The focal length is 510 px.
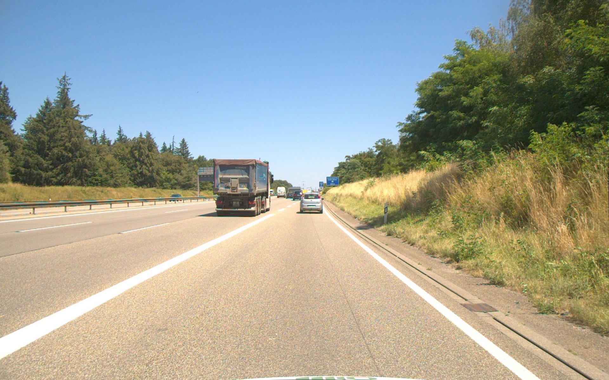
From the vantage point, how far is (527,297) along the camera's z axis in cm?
724

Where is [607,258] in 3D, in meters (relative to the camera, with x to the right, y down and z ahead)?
(4.39, 1.01, 7.54)

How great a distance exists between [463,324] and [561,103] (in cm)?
1355

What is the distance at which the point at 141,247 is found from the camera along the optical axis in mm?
13538

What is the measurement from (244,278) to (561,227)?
561 centimetres

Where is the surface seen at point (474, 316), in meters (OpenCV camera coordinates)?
(2.09, 1.57, 6.47)

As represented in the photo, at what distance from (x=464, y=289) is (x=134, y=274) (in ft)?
18.8

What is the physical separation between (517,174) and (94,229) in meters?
15.4

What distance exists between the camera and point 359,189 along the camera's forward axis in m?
55.9

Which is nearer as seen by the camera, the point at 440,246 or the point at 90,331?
the point at 90,331

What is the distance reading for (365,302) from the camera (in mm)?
7152

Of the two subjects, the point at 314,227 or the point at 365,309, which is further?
the point at 314,227

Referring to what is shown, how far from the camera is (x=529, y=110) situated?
23.1m

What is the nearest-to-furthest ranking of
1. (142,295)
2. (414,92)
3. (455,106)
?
1. (142,295)
2. (455,106)
3. (414,92)

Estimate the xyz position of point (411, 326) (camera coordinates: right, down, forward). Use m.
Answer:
(1.18, 1.55, 5.94)

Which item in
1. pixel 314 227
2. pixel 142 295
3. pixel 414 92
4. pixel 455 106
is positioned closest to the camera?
pixel 142 295

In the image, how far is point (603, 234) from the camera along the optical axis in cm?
792

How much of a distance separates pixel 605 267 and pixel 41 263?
33.9 feet

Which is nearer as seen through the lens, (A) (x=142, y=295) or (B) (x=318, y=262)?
(A) (x=142, y=295)

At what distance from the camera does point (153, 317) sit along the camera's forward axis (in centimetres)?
615

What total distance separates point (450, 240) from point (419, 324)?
7618 mm

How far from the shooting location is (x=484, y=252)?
9.93 meters

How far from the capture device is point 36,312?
635cm
